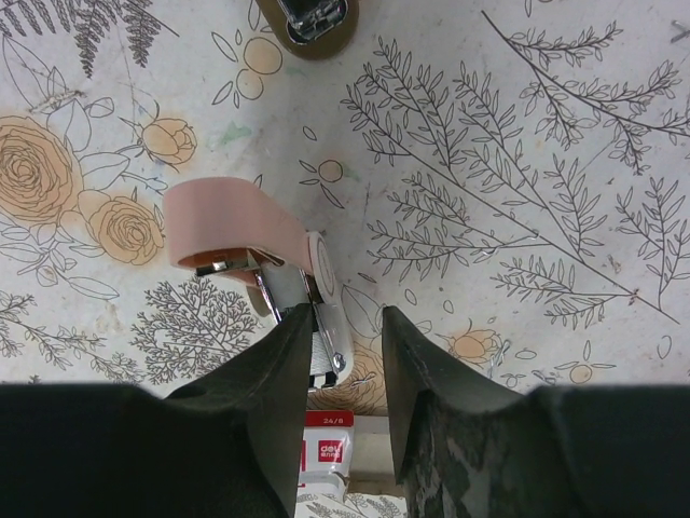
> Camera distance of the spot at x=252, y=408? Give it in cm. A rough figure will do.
6
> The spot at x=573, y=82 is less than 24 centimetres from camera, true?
yes
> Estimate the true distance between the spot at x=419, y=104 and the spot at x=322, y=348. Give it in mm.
90
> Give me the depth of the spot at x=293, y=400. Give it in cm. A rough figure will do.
10
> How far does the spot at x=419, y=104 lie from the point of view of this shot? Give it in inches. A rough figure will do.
6
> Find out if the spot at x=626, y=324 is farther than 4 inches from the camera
yes
